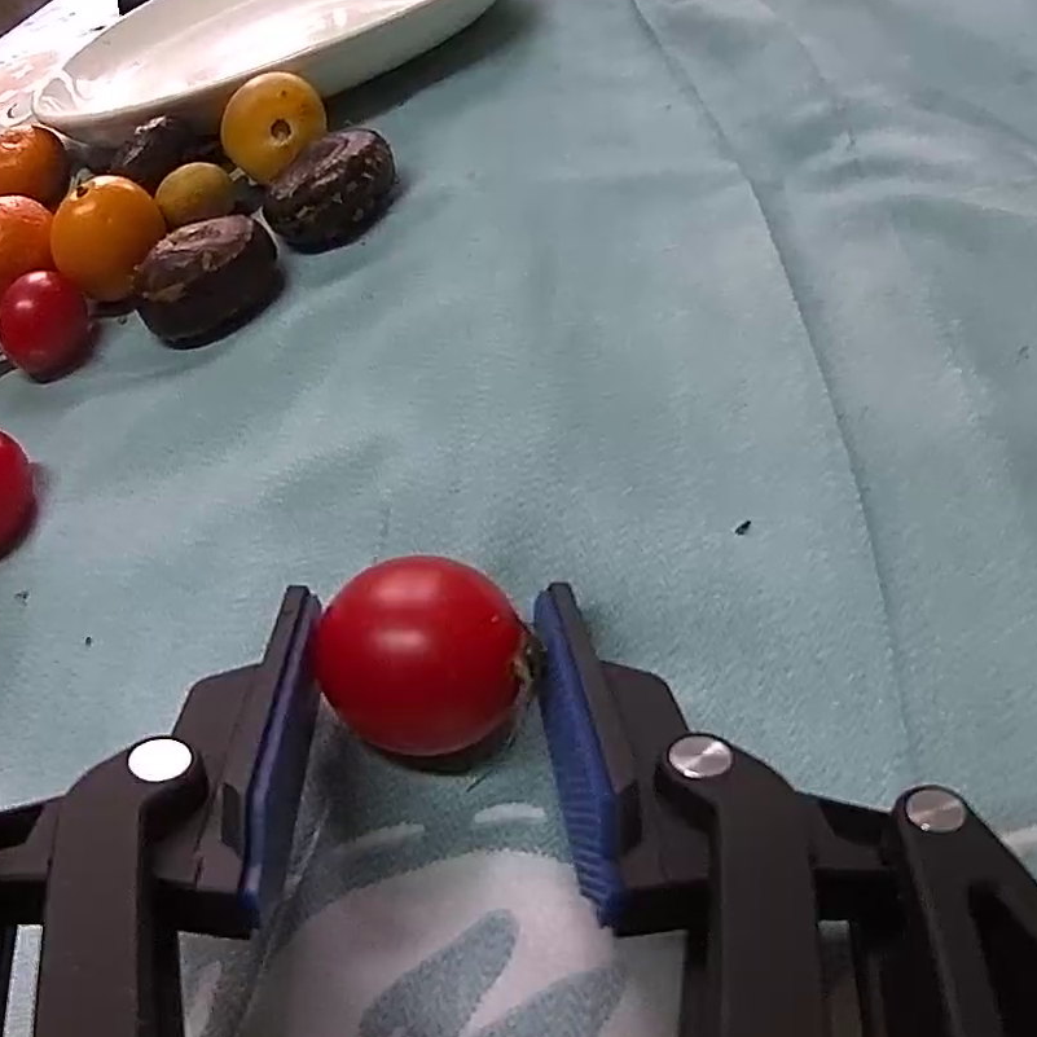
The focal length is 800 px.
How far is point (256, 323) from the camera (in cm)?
21.2
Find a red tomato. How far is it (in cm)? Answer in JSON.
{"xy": [417, 653], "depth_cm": 10.2}
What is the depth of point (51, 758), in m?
0.13
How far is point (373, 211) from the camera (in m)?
0.23
